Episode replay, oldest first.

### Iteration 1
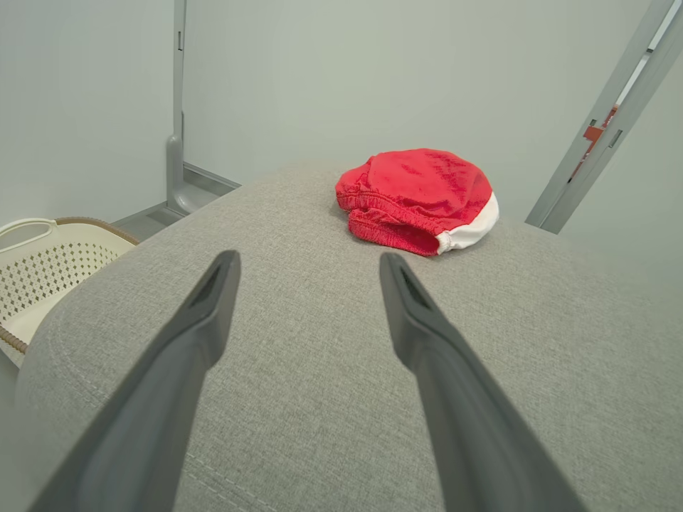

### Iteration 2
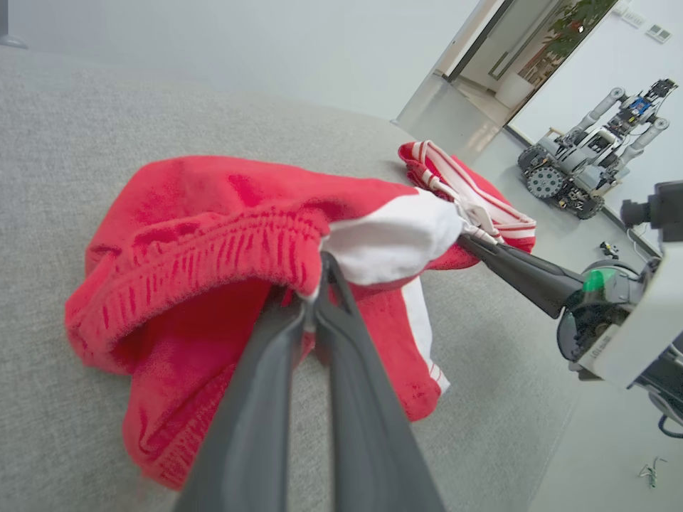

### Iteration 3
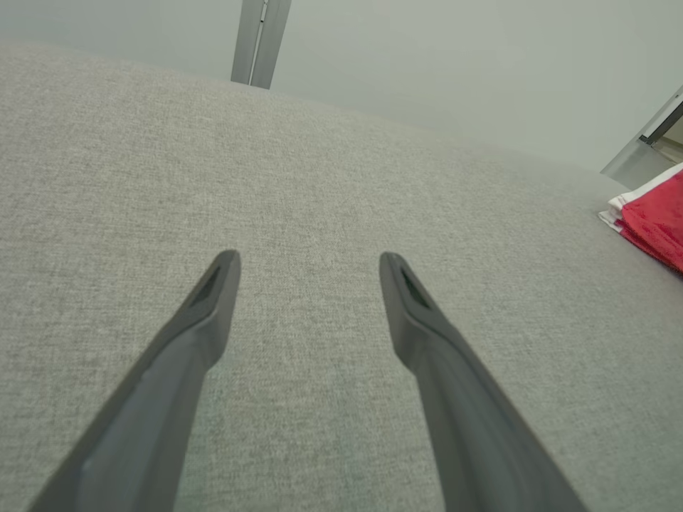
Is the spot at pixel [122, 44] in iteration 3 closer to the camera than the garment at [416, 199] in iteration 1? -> No.
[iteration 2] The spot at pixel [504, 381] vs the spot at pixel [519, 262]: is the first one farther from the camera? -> Yes.
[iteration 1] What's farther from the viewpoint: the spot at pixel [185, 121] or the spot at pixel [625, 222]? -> The spot at pixel [185, 121].
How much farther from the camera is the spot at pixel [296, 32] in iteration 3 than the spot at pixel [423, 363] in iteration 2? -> 34.0 centimetres.
